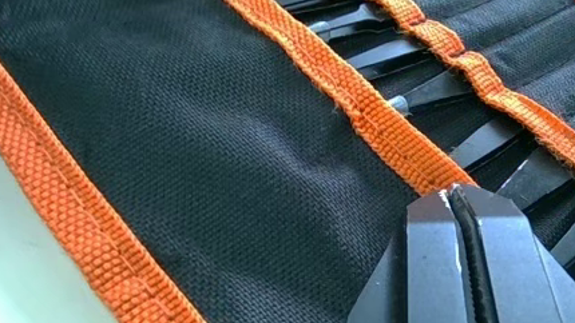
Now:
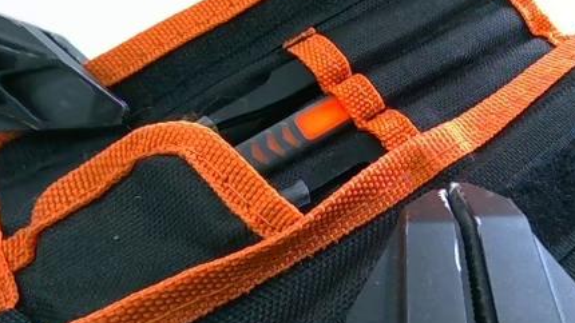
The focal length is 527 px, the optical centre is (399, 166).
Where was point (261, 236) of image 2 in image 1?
out of view
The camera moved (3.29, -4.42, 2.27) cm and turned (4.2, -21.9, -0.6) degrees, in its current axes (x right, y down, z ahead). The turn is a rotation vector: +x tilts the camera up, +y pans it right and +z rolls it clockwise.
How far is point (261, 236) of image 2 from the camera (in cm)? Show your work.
Match in image 1: out of view, so can't triangulate
Depth by eye: about 10.3 cm
